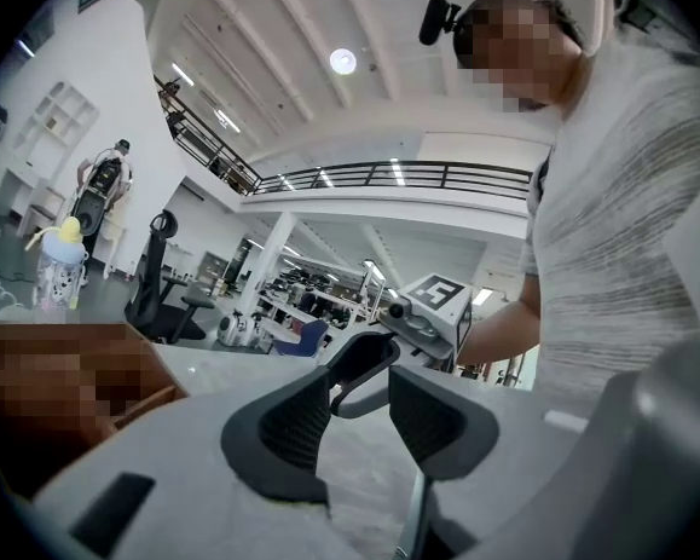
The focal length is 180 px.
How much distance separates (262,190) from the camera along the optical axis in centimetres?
441.9

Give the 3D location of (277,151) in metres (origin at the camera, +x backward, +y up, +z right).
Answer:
(-4.359, 3.591, -2.086)

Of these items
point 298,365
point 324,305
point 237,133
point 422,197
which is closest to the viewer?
point 298,365

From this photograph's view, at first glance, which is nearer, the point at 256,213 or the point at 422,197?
the point at 422,197

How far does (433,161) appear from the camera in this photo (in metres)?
2.465

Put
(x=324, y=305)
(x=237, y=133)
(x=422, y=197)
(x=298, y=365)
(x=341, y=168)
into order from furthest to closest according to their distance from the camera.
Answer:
(x=237, y=133) → (x=341, y=168) → (x=324, y=305) → (x=422, y=197) → (x=298, y=365)

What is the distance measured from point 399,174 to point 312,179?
1965 millimetres

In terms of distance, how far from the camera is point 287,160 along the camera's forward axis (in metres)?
4.341

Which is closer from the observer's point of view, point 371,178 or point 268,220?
point 371,178

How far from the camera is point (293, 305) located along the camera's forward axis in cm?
277.7

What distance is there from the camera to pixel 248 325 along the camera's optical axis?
7.648 ft

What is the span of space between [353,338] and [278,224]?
3544 mm

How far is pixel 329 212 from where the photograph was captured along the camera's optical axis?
2.759 m

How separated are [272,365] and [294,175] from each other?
4450 mm

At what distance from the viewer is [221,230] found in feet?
14.390

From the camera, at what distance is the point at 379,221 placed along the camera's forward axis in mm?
2438

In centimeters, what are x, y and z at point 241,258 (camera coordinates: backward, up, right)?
(-480.8, 60.9, -310.2)

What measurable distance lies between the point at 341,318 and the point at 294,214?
2150mm

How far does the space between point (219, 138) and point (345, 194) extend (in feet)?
13.204

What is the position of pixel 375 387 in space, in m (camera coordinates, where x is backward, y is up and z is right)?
(-0.134, -0.087, 0.020)

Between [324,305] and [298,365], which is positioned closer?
[298,365]

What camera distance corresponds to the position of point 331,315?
2.574 m

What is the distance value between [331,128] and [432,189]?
11.060 feet
